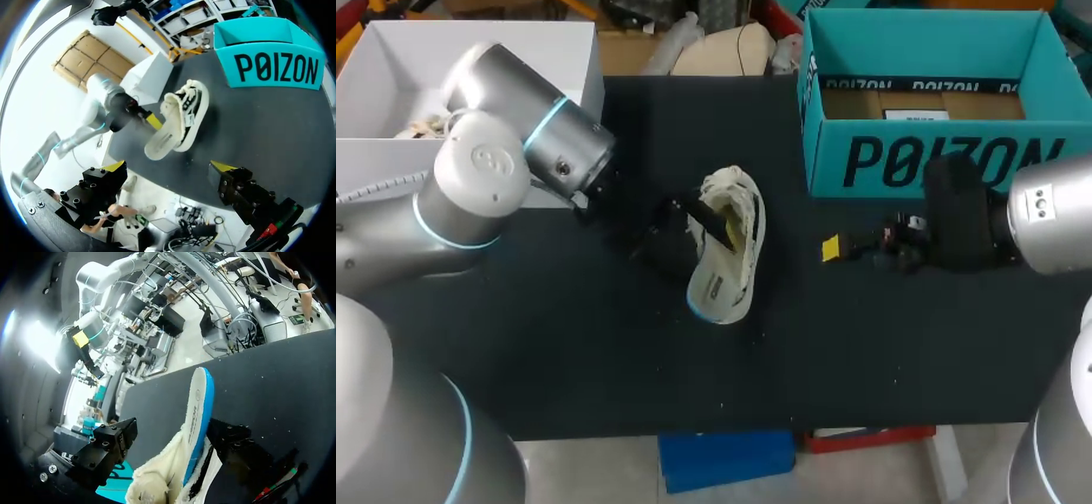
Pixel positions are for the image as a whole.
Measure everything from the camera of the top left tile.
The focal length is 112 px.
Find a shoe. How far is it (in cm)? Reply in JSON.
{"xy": [181, 118], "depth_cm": 29.6}
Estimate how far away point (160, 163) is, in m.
0.374
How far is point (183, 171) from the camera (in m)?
0.309
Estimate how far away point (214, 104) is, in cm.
34.2
